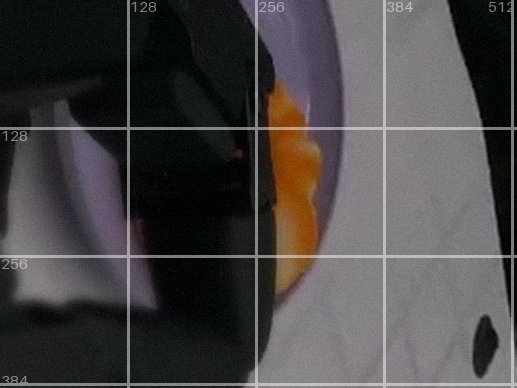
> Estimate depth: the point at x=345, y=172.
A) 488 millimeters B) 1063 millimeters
A
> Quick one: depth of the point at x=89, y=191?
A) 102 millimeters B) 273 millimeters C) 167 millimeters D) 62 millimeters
B
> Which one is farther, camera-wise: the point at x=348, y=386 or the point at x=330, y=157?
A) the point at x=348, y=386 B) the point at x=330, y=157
A
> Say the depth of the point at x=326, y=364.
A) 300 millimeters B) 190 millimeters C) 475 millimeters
C
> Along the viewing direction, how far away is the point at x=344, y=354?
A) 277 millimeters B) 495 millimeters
B
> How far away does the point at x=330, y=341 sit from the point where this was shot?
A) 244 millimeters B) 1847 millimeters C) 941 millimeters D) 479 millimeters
D
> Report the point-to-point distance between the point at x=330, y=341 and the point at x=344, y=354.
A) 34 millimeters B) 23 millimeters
B
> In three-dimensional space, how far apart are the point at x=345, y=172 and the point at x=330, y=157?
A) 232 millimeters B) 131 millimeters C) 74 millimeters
C
